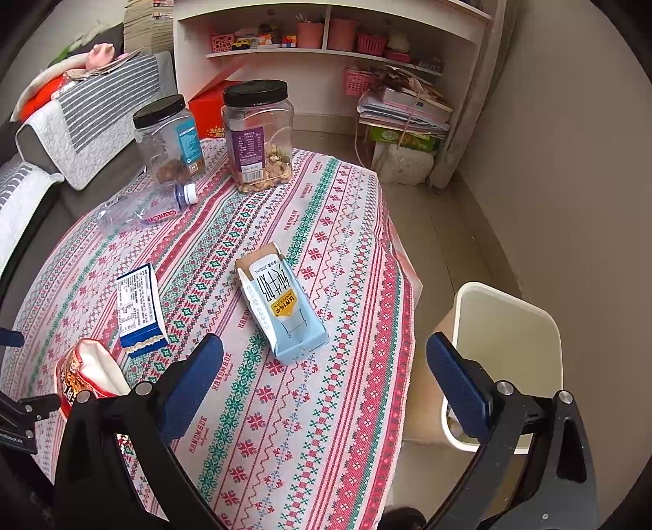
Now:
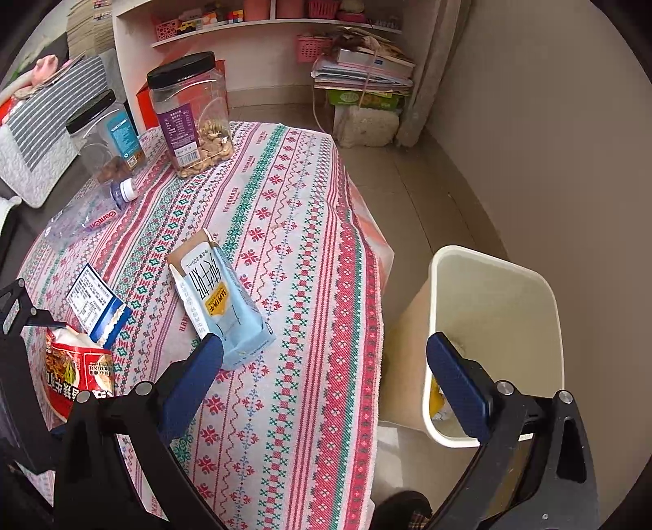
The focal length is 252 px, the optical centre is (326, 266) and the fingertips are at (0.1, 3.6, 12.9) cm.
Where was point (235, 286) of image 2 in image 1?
[302, 294]
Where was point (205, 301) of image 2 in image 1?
[272, 304]
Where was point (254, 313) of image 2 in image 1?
[318, 318]
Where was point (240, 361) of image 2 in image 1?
[298, 357]
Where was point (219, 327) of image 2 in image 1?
[284, 327]
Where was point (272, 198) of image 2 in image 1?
[328, 224]
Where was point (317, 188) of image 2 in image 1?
[366, 221]
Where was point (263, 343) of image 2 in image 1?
[319, 345]
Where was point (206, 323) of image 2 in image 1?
[271, 322]
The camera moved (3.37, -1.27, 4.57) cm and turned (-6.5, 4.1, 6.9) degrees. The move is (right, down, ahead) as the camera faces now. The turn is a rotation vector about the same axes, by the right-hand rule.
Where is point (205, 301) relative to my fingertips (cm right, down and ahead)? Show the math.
Match in image 1: (272, 304)
Lens distortion: too large to triangulate
Depth ≈ 19.1 cm
Right of the camera ≈ -10.0 cm
Down from the camera ≈ 2.9 cm
From the fingertips = (right, down, depth) − fingertips = (-10.0, 2.9, 19.1) − (0.1, 3.6, 12.9) = (-10.1, -0.7, 6.2) cm
Between the fingers? no
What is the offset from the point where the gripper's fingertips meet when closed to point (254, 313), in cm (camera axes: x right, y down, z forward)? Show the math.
Match in image 1: (318, 318)
Lens distortion: small
With the camera's turn undone = (318, 318) rotated by (6.5, -4.1, -6.9) degrees = (305, 291)
Shift in x = 305 − 254 = 51 px
Pixels from centre = 305 − 326 = -21 px
Depth = (focal length × move right − pixels from centre × move ahead) ÷ shift = (252 × 3.37 − (-21) × 4.57) ÷ 51 = (849.24 − (-95.97)) ÷ 51 = 945.21 ÷ 51 = 18.5 cm
Right of the camera ≈ -5.5 cm
Down from the camera ≈ 3.6 cm
From the fingertips = (right, down, depth) − fingertips = (-5.5, 3.6, 18.5) − (0.1, 3.6, 12.9) = (-5.6, 0.0, 5.6) cm
Between the fingers? no
